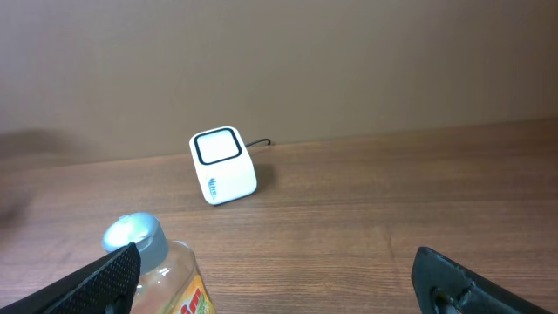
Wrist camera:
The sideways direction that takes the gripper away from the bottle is right.
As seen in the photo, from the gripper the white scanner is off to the left.
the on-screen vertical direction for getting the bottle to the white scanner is up
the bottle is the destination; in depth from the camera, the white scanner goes closer
